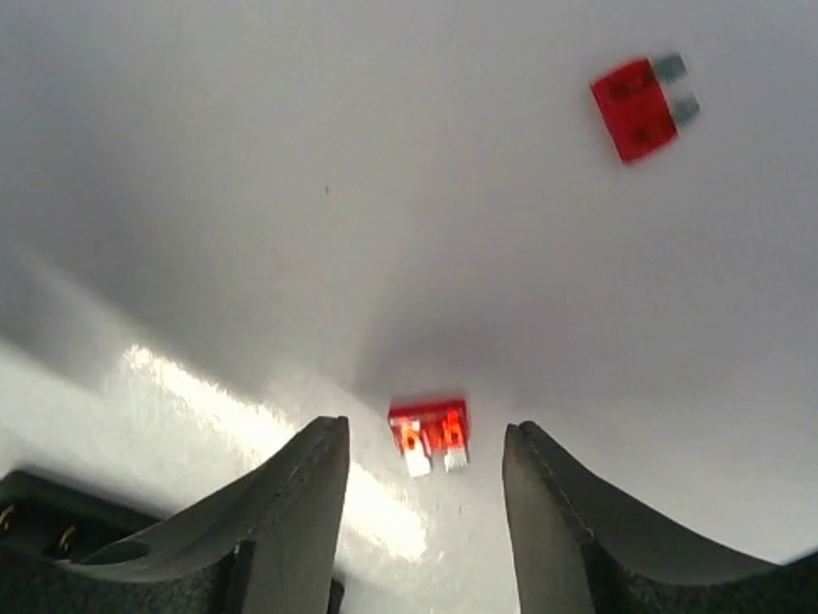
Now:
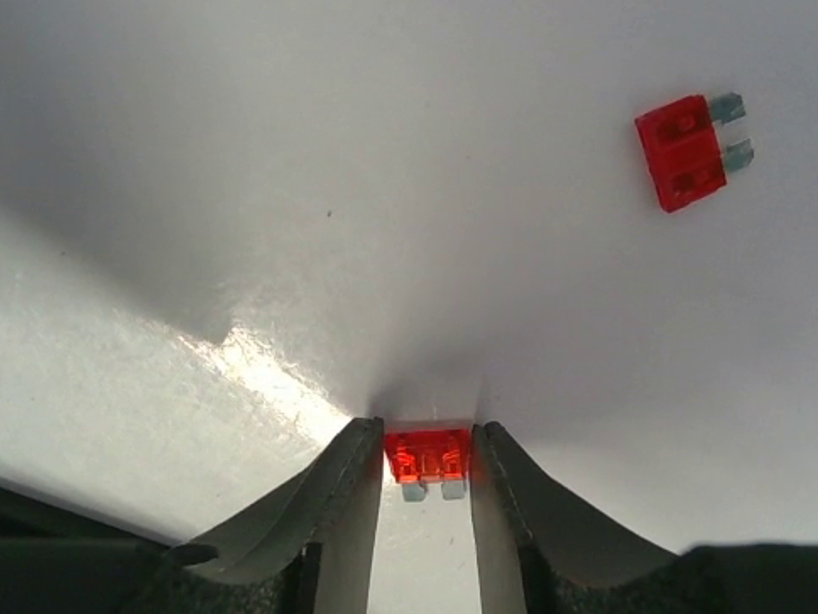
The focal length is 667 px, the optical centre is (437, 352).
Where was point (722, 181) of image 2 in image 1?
[673, 134]
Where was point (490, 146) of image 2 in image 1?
[461, 119]
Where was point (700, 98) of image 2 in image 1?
[644, 60]
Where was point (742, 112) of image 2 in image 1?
[684, 70]
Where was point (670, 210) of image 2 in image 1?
[629, 162]
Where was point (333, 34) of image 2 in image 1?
[317, 31]
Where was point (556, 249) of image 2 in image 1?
[530, 211]
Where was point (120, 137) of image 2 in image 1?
[140, 137]
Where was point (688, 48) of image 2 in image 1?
[628, 17]
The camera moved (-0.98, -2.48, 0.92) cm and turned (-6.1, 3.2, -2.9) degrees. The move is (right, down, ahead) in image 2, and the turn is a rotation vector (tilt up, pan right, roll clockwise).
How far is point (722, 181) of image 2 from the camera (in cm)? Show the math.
Same point in image 1: (673, 134)
Lens distortion: small
With the camera's turn undone = (673, 134) rotated by (6.1, -3.2, 2.9) degrees = (653, 69)
Disparity in y = 69 - 181 = -112 px
Pixels from centre = 69 - 352 = -283 px
Depth = (focal length * move down - pixels from centre * move ahead) / disparity = (667 * (-2.48) - (-283) * 0.92) / (-112) = (-1654.16 - (-260.36)) / (-112) = -1393.8 / (-112) = 12.4 cm
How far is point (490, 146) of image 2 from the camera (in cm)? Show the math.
Same point in image 1: (461, 119)
Lens distortion: small
With the camera's turn undone = (461, 119) rotated by (6.1, -3.2, 2.9) degrees = (438, 37)
Disparity in y = 37 - 146 = -109 px
Pixels from centre = 37 - 352 = -315 px
Depth = (focal length * move down - pixels from centre * move ahead) / disparity = (667 * (-2.48) - (-315) * 0.92) / (-109) = (-1654.16 - (-289.8)) / (-109) = -1364.36 / (-109) = 12.5 cm
